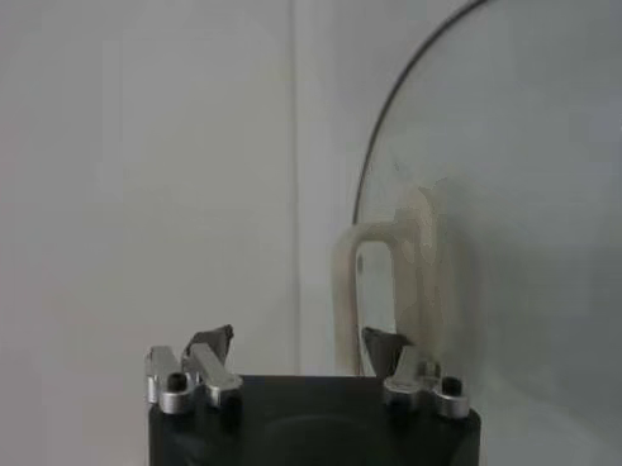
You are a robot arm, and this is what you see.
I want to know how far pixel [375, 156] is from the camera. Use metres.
About 0.306 metres.

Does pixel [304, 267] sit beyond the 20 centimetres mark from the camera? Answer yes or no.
yes

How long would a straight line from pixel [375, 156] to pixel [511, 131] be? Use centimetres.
It's about 12.8 centimetres.

